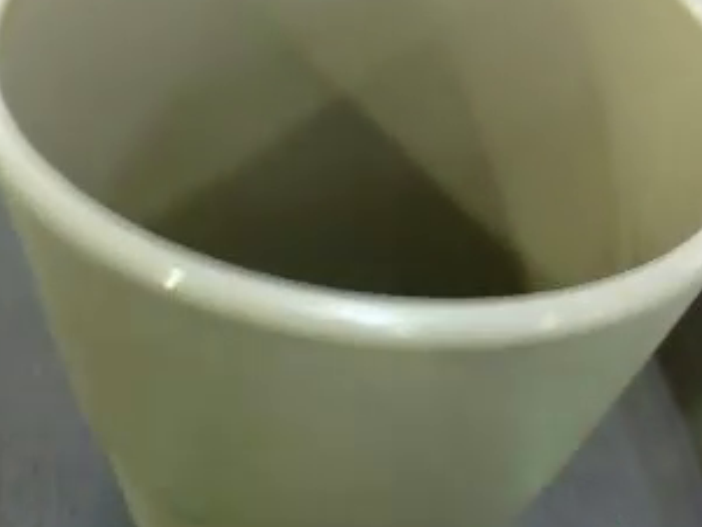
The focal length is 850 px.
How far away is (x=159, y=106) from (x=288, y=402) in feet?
0.235

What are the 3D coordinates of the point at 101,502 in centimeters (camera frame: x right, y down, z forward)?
(-6.7, 6.4, 21.6)

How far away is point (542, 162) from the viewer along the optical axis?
0.132 metres

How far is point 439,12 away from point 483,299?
0.054 metres

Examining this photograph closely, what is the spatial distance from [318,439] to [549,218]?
77mm

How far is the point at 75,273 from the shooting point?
0.223 feet

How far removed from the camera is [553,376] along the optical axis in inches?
2.62

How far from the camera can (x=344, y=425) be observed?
6.7 centimetres

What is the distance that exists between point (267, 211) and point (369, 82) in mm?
31

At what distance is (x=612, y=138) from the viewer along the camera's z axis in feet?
0.384

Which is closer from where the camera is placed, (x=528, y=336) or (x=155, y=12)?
(x=528, y=336)

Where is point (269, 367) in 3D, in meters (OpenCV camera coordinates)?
(-0.006, 0.008, 0.063)

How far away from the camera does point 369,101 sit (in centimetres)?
13.9

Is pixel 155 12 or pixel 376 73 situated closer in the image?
pixel 155 12

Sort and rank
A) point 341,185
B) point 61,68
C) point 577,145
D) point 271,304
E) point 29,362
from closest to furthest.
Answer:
point 271,304 → point 61,68 → point 577,145 → point 341,185 → point 29,362

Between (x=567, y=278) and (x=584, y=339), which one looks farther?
(x=567, y=278)

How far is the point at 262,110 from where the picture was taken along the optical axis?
137 millimetres

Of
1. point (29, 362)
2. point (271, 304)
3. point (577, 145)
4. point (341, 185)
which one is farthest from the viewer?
point (29, 362)

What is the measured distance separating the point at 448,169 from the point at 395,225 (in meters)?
0.016

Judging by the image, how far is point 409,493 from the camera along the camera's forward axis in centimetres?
7.9

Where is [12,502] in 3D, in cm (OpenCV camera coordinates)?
(-9.2, 6.5, 21.2)

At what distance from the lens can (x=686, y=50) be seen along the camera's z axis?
0.327 feet

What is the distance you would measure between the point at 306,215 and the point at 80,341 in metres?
0.077
